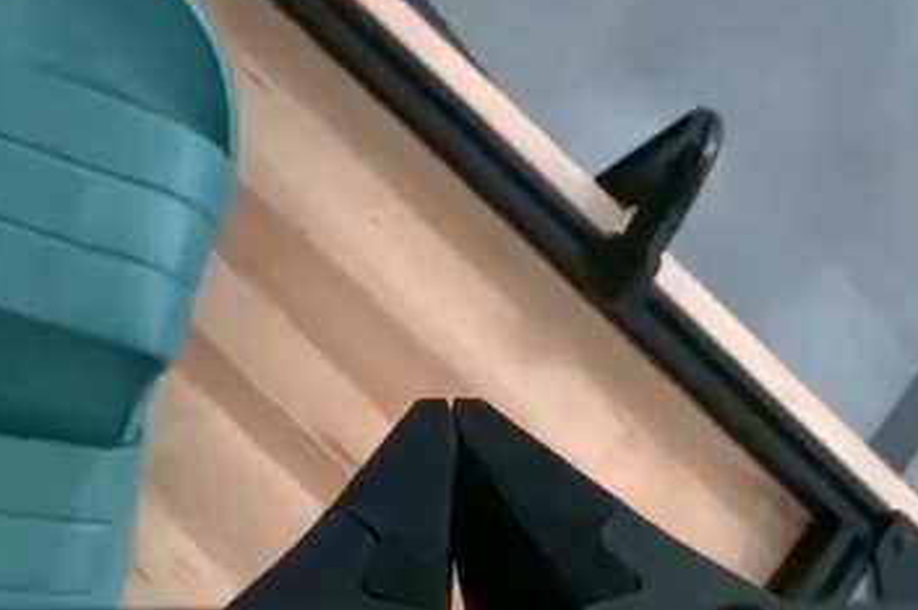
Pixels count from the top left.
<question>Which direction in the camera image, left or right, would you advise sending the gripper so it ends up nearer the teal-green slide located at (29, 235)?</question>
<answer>Left.</answer>
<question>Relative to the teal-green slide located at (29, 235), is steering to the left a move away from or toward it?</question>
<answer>Toward.</answer>
